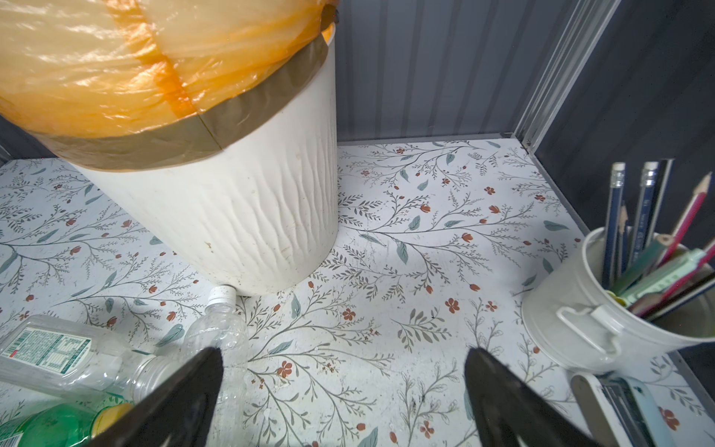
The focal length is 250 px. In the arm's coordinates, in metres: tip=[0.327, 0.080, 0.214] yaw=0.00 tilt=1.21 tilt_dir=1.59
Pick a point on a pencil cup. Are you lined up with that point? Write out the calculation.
Pencil cup: pixel (584, 331)
Spot straight below the gripper: (354, 424)
Offset right in the image ≈ 0.202 m
Offset up in the image ≈ 0.049 m
Image right, in the arm's axes = (cos(yaw), sin(yaw)) = (cos(0.00), sin(0.00)) = (1.000, 0.000)
Image up, in the arm's axes = (-sin(yaw), cos(yaw)) = (0.000, 1.000)
Move = offset right × image right + offset up × image up = 0.202 × (1.000, 0.000) + 0.049 × (0.000, 1.000) = (0.202, 0.049) m
Target = tip + move = (0.327, 0.080) + (0.202, 0.049) = (0.529, 0.129) m
Length of the move = √(0.202² + 0.049²) = 0.208 m
Lined up (within 0.02 m)? 0.208 ≥ 0.02, so no
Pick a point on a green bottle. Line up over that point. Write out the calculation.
Green bottle: pixel (65, 425)
Spot straight below the gripper: (354, 424)
Offset right in the image ≈ -0.253 m
Offset up in the image ≈ -0.001 m
Image right, in the arm's axes = (cos(yaw), sin(yaw)) = (cos(0.00), sin(0.00)) = (1.000, 0.000)
Image up, in the arm's axes = (-sin(yaw), cos(yaw)) = (0.000, 1.000)
Move = offset right × image right + offset up × image up = -0.253 × (1.000, 0.000) + (-0.001) × (0.000, 1.000) = (-0.253, -0.001) m
Target = tip + move = (0.327, 0.080) + (-0.253, -0.001) = (0.074, 0.079) m
Length of the move = √((-0.253)² + (-0.001)²) = 0.253 m
Already lined up (within 0.02 m)? 0.253 ≥ 0.02, so no
